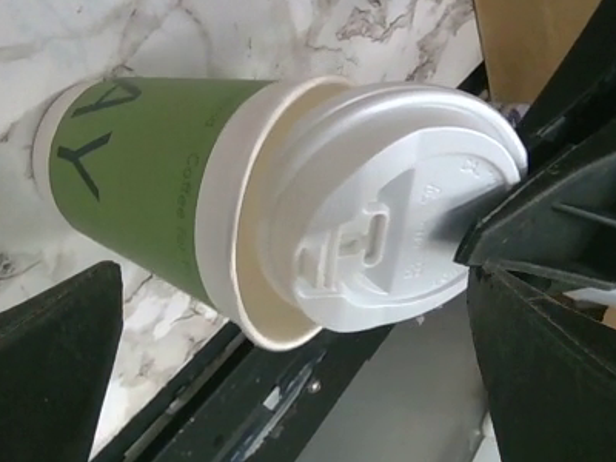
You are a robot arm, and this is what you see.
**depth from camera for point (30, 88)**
Approx. 220 mm

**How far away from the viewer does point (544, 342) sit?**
Approx. 99 mm

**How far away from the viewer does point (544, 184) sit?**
Approx. 182 mm

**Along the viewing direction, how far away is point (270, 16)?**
Approx. 317 mm

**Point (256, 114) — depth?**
Approx. 163 mm

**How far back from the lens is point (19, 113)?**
Approx. 219 mm

